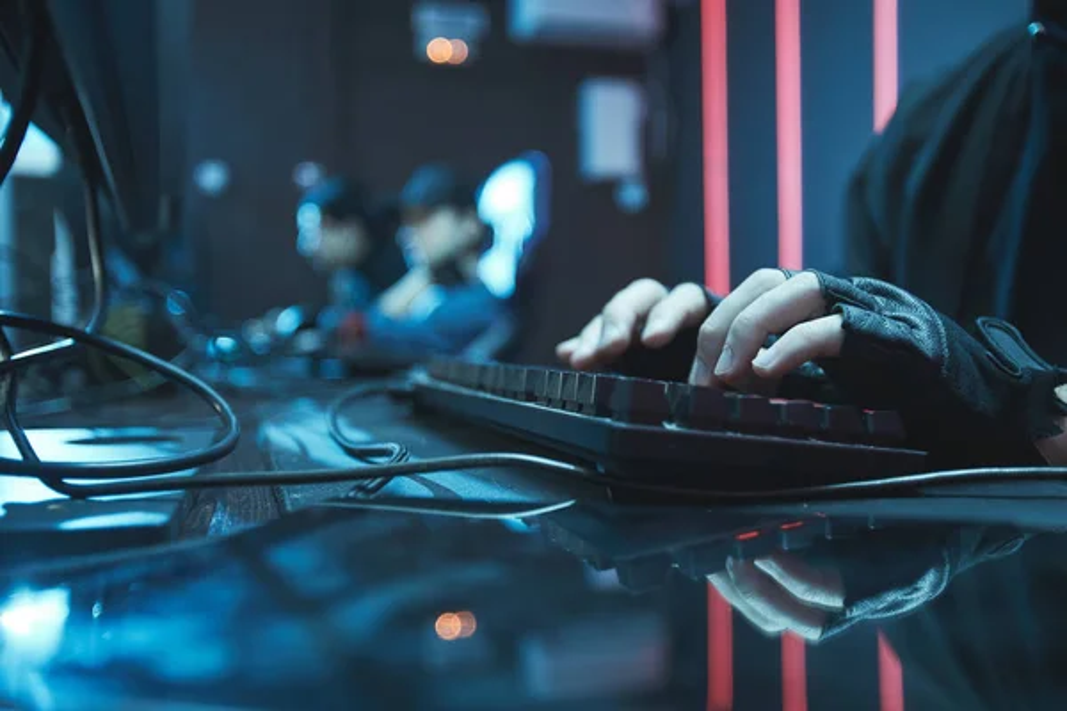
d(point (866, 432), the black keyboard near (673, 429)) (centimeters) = 11
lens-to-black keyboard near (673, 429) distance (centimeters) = 49
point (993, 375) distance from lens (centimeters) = 59
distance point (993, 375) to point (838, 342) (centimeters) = 11
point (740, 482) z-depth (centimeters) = 52
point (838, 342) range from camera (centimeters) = 54
